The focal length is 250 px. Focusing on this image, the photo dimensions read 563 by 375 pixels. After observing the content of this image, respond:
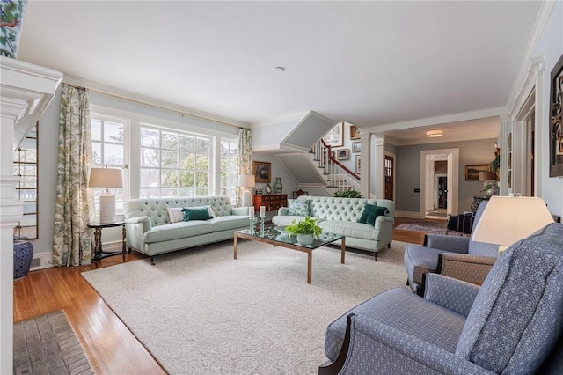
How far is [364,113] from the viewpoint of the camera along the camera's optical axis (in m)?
5.02

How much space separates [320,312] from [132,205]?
3.30 m

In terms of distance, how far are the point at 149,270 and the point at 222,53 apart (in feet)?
9.05

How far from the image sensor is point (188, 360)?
64.5 inches

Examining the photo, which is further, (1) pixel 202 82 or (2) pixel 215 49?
(1) pixel 202 82

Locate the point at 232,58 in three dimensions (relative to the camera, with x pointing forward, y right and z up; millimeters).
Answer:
(2918, -560, 1479)

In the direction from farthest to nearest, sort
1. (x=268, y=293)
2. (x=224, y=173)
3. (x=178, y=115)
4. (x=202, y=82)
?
1. (x=224, y=173)
2. (x=178, y=115)
3. (x=202, y=82)
4. (x=268, y=293)

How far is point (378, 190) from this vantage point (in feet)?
20.7

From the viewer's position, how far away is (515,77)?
3.34 metres

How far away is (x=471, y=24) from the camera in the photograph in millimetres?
2281

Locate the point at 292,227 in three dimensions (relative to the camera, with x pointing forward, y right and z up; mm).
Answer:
(3145, 136, -495)

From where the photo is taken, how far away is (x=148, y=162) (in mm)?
4566

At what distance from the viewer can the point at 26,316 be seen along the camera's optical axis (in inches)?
84.8

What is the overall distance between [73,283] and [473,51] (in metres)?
5.09

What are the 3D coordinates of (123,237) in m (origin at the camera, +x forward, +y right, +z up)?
(3.69, -2.29, -0.72)

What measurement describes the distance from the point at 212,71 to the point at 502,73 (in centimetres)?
372

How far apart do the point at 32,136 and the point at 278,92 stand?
3.37m

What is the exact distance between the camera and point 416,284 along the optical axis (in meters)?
2.21

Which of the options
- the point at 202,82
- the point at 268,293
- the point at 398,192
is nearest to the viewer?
the point at 268,293

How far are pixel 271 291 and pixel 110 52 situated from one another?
10.4 feet

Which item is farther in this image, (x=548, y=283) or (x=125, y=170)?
(x=125, y=170)

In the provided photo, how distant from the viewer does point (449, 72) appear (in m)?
3.22

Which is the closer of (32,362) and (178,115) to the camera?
(32,362)
